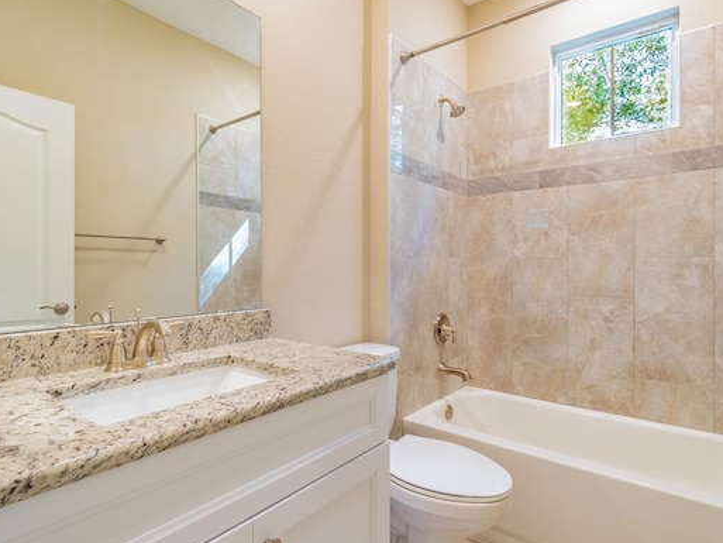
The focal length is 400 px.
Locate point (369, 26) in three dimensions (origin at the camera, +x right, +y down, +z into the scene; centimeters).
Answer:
(4, -117, 193)

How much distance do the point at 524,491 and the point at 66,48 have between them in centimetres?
217

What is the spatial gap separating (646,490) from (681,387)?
28.6 inches

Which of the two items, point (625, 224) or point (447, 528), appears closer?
point (447, 528)

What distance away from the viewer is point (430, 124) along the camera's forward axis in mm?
2191

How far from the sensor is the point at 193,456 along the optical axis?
64 cm

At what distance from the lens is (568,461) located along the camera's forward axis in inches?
64.2

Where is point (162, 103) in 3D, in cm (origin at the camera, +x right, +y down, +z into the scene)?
(-58, -49, 119)

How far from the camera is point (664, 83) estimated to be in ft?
6.67

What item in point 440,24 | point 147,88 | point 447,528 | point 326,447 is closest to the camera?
point 326,447

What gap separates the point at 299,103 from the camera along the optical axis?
5.12 feet

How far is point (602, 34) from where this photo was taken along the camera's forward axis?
2.16m

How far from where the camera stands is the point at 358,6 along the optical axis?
188cm

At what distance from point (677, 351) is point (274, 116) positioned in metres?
2.12

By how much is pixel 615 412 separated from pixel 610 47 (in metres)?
1.96

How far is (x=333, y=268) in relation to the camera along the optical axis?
1.73 m

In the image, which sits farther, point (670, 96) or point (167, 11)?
point (670, 96)

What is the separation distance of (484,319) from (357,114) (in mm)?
1444

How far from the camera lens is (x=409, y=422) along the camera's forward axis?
1956 millimetres

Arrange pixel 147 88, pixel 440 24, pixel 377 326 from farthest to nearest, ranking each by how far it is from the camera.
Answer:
pixel 440 24 > pixel 377 326 > pixel 147 88

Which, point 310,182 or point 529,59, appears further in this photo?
point 529,59

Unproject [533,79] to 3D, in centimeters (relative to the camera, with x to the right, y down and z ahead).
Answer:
(99, -110, 231)

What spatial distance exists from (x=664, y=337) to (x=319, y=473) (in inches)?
75.6
